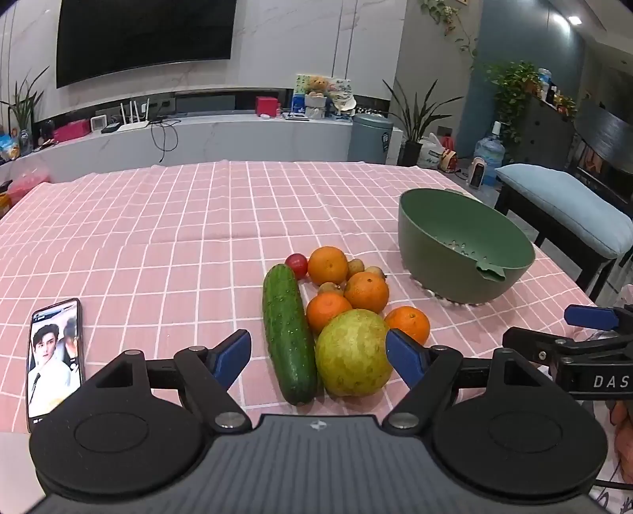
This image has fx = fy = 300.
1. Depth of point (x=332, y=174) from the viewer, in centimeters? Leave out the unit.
61.9
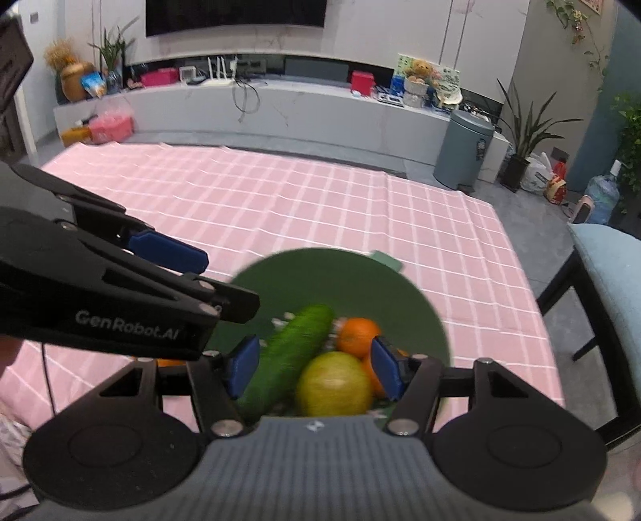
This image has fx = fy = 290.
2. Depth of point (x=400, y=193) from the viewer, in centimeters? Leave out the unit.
51.8
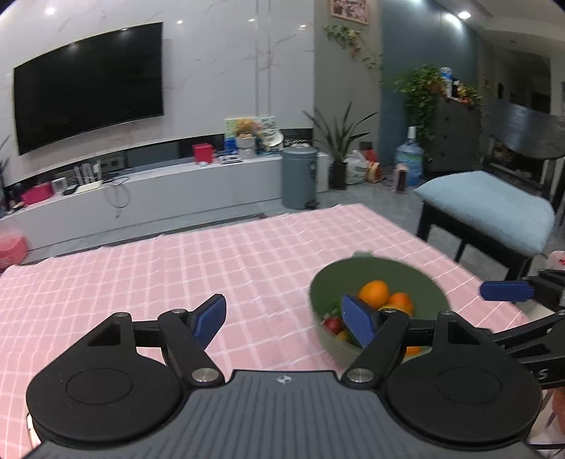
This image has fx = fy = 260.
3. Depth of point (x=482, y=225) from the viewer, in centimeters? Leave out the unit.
54.0
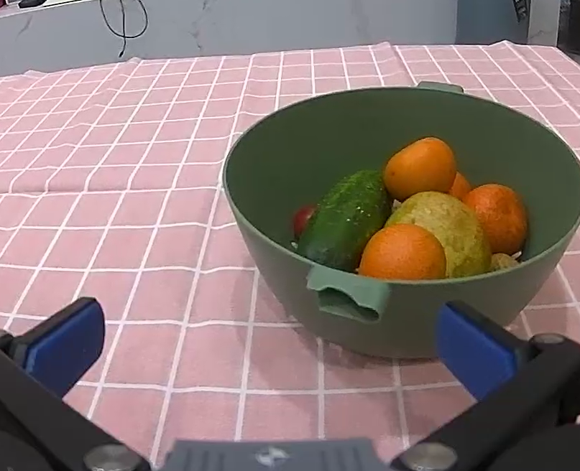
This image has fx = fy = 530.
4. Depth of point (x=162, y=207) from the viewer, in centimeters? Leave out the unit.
38.8
